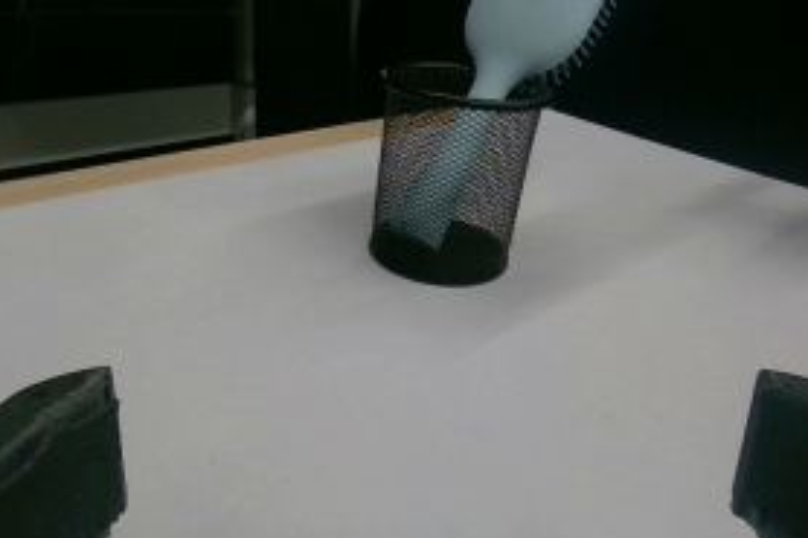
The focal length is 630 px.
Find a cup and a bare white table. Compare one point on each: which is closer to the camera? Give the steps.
Cup: pixel (457, 175), depth ≈ 31.5 cm
Bare white table: pixel (309, 437), depth ≈ 24.2 cm
Comparison: 24.2 < 31.5
Closer to the camera: bare white table
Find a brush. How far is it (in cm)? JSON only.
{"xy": [518, 45], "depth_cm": 32.1}
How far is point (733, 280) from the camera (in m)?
0.399
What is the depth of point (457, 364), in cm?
29.0
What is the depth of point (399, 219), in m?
0.340
